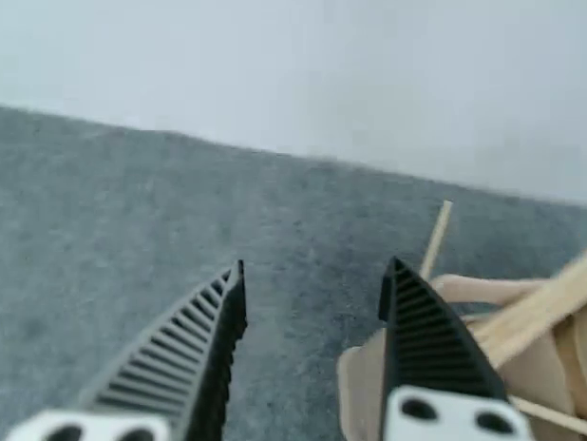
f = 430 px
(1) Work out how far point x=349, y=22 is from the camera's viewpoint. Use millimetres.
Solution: Approximately 320 mm.
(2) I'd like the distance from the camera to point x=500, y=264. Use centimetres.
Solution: 40.7 cm, roughly.
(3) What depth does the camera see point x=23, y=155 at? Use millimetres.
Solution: About 400 mm.
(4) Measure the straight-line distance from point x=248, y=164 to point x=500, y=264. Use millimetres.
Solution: Roughly 259 mm in a straight line.
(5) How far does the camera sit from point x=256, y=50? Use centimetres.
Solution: 35.0 cm, roughly.
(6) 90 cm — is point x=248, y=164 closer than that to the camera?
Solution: Yep
